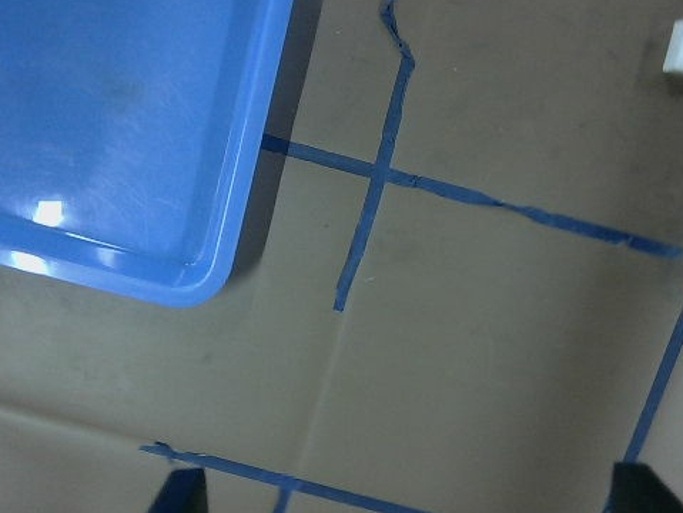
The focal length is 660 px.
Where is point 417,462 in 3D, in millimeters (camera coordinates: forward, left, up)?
(496, -56, -153)

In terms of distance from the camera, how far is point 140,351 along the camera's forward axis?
1.594 feet

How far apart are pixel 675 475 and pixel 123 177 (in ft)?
1.496

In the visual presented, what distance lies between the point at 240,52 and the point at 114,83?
8.7 centimetres

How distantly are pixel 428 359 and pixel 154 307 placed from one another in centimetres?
20.0

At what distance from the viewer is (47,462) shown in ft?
1.661

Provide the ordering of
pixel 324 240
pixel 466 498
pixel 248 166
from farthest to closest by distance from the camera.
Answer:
pixel 466 498, pixel 324 240, pixel 248 166

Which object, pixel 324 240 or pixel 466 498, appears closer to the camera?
pixel 324 240

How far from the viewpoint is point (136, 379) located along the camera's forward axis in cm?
49.0

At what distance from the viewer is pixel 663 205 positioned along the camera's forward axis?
451 millimetres

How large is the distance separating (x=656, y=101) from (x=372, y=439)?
12.17 inches

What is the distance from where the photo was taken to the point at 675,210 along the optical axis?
0.452 meters

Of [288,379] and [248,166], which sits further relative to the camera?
[288,379]

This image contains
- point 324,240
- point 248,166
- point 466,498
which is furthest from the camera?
point 466,498

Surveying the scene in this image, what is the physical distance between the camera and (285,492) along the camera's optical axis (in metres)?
0.504

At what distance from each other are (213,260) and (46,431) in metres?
0.195

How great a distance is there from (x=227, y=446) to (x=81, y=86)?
27.6 cm

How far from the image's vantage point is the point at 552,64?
0.435 metres

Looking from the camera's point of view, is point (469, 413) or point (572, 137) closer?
point (572, 137)

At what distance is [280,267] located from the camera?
0.469m

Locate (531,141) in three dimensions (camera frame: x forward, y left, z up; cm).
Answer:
(44.5, -12.9, 7.8)

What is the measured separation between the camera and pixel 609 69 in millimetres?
434

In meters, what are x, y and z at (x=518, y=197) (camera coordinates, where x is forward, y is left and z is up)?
(0.453, -0.122, 0.041)
